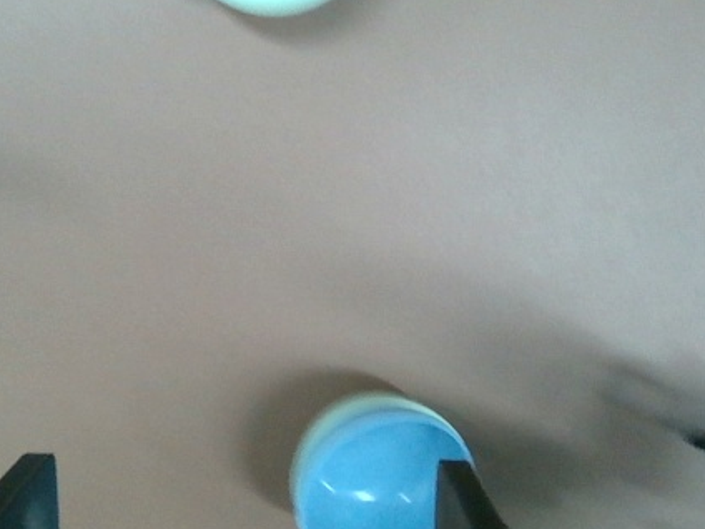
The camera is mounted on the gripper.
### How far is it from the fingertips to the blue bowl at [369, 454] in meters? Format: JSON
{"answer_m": 0.367}

